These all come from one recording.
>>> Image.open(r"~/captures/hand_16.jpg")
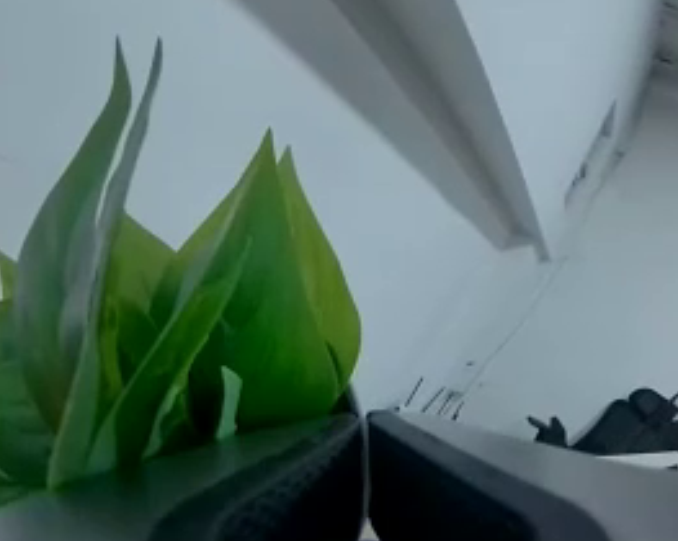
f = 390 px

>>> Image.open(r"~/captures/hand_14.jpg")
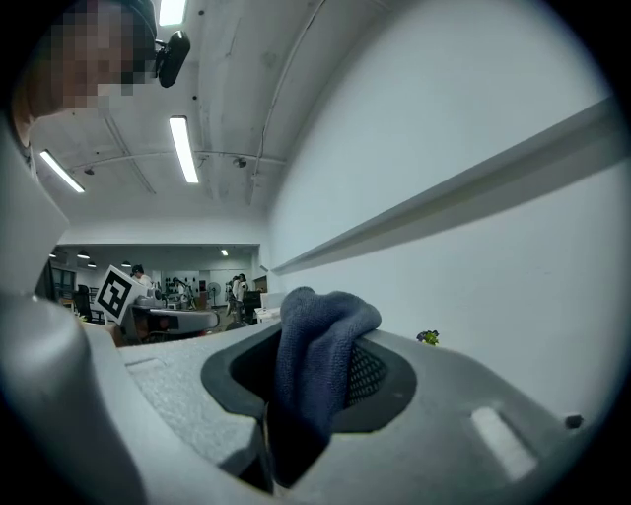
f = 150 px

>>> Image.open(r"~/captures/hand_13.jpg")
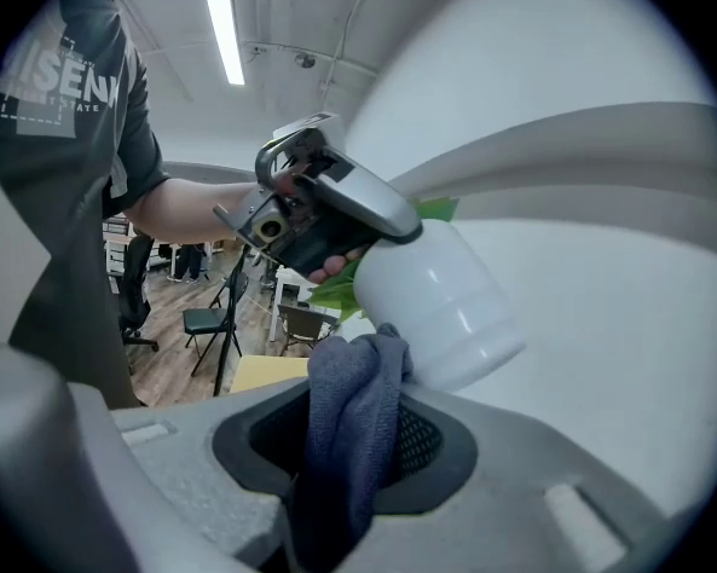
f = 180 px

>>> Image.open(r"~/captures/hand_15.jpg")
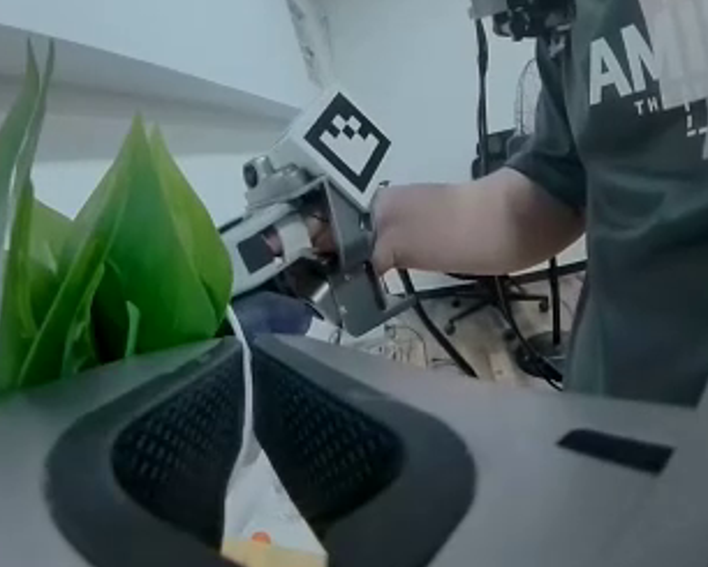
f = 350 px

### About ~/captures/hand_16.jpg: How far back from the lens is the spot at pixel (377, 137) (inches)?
Approx. 28.5 inches

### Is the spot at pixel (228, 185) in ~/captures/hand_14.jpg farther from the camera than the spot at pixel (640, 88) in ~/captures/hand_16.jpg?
Yes

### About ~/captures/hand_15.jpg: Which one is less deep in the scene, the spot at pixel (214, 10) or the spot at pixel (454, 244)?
The spot at pixel (454, 244)

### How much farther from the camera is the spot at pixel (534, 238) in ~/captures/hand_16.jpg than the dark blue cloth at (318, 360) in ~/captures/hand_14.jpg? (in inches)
64.2 inches

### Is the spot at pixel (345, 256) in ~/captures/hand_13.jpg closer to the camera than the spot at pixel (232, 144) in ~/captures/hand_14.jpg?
Yes

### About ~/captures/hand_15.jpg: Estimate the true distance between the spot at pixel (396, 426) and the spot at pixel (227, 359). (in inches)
Approx. 2.0 inches

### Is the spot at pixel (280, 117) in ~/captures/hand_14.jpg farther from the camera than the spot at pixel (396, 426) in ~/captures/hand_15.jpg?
Yes

